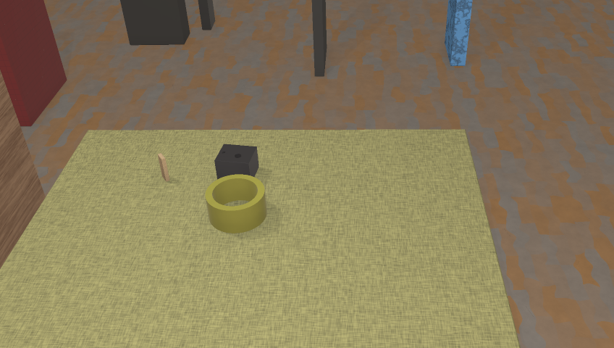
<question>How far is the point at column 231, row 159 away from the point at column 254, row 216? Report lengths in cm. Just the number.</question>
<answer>14.4</answer>
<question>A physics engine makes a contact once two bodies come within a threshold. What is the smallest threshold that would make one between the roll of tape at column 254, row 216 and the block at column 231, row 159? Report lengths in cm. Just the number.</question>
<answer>3.6</answer>
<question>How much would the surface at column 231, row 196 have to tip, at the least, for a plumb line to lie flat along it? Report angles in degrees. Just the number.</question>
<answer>0</answer>
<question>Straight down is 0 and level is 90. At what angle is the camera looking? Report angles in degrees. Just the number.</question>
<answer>54</answer>
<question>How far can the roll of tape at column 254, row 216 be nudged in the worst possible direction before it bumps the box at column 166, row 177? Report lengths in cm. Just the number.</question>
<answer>12.0</answer>
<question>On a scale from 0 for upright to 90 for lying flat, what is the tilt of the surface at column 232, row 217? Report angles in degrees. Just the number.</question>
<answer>0</answer>
